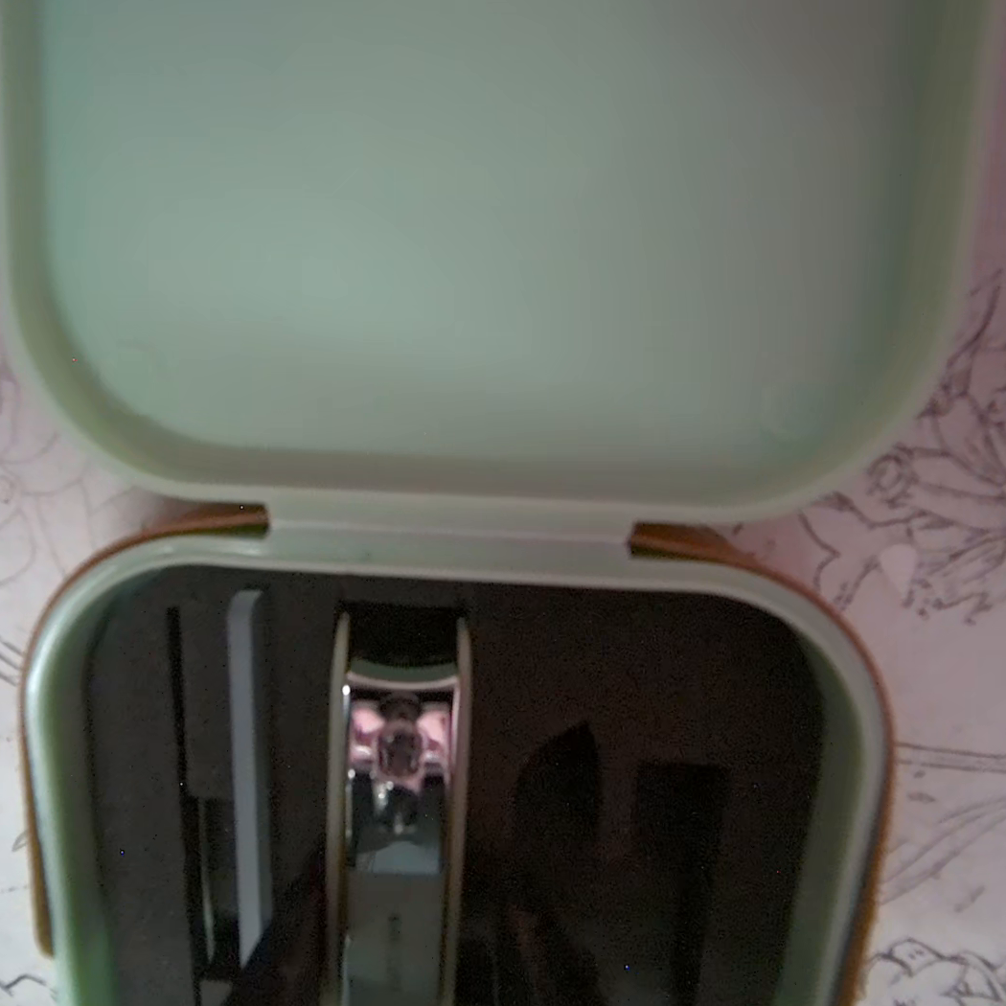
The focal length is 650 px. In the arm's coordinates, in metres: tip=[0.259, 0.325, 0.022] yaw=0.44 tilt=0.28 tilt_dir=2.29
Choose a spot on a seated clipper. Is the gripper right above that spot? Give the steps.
Seated clipper: pixel (402, 781)
Where the gripper would land: (414, 913)
Gap right in the image: about -0.001 m
Gap up in the image: about 0.024 m
Image right, in the arm's axes = (cos(yaw), sin(yaw)) = (cos(0.44), sin(0.44)) = (0.905, 0.426)
Image up, in the arm's axes = (-sin(yaw), cos(yaw)) = (-0.426, 0.905)
Move = gap right * image right + gap up * image up = -0.001 * (0.905, 0.426) + 0.024 * (-0.426, 0.905) = (-0.011, 0.021) m
Target = tip + move = (0.259, 0.325) + (-0.011, 0.021) = (0.248, 0.346) m
Length of the move = sqrt((-0.011)^2 + 0.021^2) = 0.024 m
Lined up (within 0.02 m)? 0.024 >= 0.02, so no
